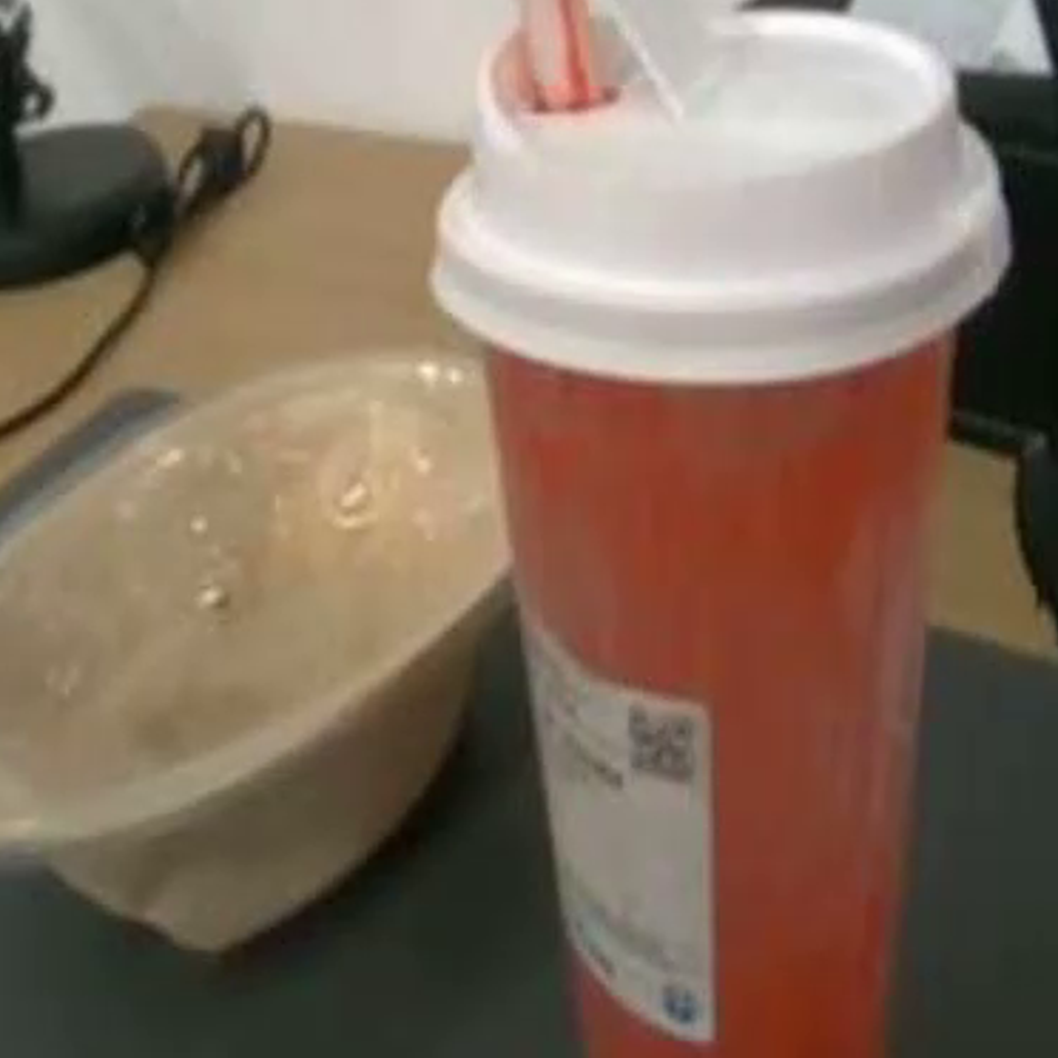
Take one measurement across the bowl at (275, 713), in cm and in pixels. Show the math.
Actual size ~ 13.7 cm
Edge pixels: (98, 464), (372, 849)
Apparent size = sqrt((372 - 98)**2 + (849 - 464)**2) = 473 px
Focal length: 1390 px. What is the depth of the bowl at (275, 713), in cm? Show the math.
Depth = focal length * actual size / apparent size = 1390 * 13.7 / 473 = 40.3 cm
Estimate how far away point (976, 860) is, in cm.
35.8
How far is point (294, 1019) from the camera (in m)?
0.360
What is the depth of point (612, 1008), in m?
0.255
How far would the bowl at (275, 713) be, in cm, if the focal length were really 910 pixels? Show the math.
Depth = focal length * actual size / apparent size = 910 * 13.7 / 473 = 26.4 cm
